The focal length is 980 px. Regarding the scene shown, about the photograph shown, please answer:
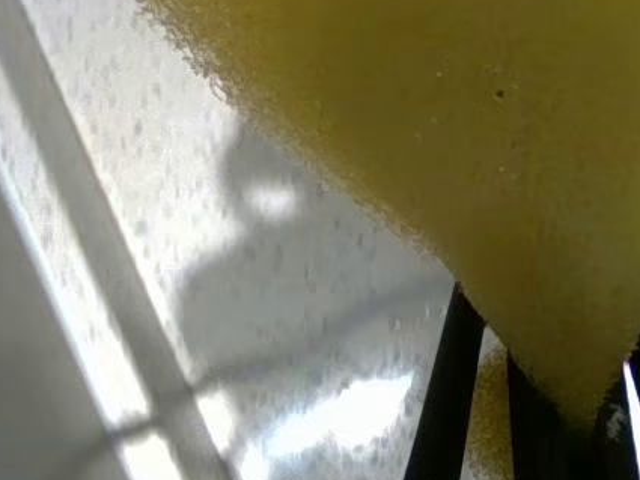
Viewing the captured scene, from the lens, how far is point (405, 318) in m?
0.361

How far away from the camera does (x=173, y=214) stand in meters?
0.380

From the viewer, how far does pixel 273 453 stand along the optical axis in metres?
0.366

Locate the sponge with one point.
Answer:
(429, 18)

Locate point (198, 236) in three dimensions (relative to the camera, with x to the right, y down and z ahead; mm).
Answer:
(-44, -1, 377)

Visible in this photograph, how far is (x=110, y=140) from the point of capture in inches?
15.15

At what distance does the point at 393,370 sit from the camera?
36.0 cm

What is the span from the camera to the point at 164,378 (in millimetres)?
356

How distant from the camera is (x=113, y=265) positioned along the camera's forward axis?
0.364 m

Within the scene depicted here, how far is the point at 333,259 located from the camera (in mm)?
369
